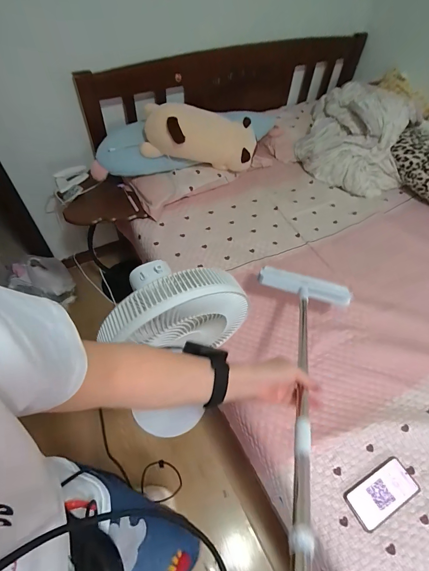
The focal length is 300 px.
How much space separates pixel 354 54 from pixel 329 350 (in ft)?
5.635

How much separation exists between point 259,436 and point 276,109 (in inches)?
63.54

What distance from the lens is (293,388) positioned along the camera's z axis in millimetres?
509

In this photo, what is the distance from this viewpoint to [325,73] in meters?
1.694

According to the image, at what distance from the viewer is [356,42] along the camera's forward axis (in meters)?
1.579

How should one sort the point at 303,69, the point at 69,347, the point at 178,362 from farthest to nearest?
the point at 303,69 → the point at 178,362 → the point at 69,347

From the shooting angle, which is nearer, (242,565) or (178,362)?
(178,362)

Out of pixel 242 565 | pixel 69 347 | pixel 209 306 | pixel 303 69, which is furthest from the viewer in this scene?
pixel 303 69

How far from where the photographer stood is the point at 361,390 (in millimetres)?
826

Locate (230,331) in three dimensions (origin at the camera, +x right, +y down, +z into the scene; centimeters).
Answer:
(4.1, 11.9, 77.7)

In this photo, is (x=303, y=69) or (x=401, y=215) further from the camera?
(x=303, y=69)

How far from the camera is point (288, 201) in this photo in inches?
50.51

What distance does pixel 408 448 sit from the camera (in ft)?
2.427

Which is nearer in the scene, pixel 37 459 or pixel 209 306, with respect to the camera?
pixel 37 459

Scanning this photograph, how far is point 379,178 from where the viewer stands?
4.366 feet

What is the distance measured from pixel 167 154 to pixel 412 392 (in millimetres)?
1150

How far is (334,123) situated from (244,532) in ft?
5.822

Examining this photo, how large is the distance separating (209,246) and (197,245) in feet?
0.144

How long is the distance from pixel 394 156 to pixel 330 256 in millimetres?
614

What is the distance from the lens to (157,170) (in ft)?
4.064

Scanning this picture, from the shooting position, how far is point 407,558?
61.9 centimetres

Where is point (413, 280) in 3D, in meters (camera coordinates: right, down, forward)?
(0.681, -0.016, 1.031)

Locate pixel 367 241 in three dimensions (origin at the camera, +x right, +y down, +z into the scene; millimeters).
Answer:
(595, -171, 1170)
